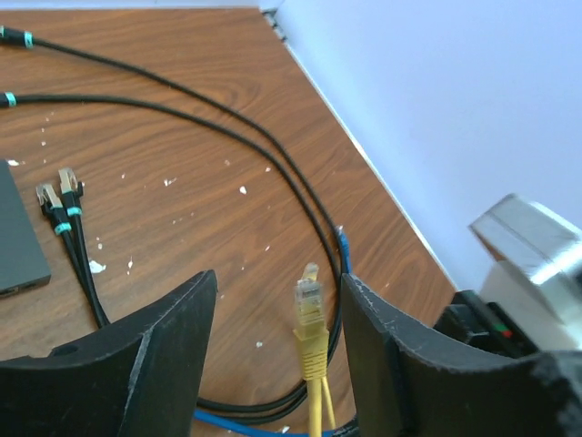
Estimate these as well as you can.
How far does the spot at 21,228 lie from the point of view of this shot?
25.9 centimeters
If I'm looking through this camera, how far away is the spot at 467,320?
16.6 centimeters
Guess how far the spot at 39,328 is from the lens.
26.3 centimeters
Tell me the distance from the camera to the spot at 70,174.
31.2 centimeters
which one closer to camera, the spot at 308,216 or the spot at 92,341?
The spot at 92,341
